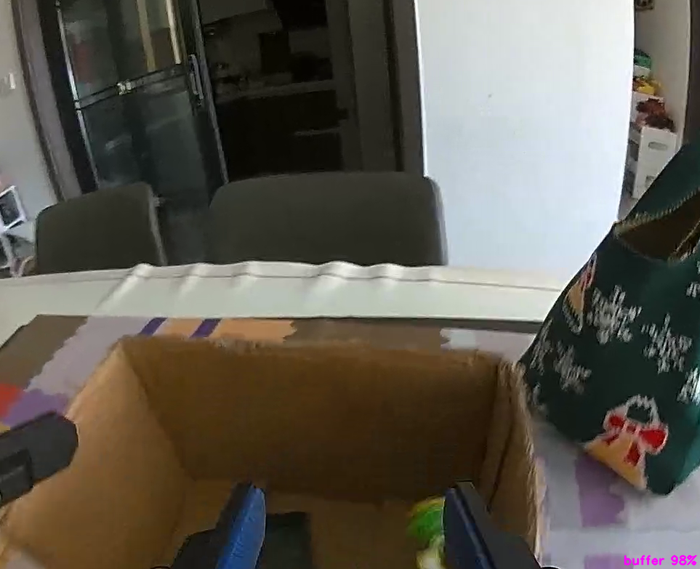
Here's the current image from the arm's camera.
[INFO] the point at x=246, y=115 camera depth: 329.9 cm
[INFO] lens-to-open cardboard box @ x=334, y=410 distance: 24.7 cm
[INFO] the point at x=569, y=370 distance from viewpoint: 28.8 cm
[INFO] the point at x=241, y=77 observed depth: 336.7 cm
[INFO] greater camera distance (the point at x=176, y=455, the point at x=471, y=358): the point at x=176, y=455
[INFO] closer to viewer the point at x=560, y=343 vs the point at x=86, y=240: the point at x=560, y=343
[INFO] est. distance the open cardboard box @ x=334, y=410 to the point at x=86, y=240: 83.5 cm
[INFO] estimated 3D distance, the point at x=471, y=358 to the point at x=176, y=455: 23.2 cm
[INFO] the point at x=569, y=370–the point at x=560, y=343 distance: 2.1 cm
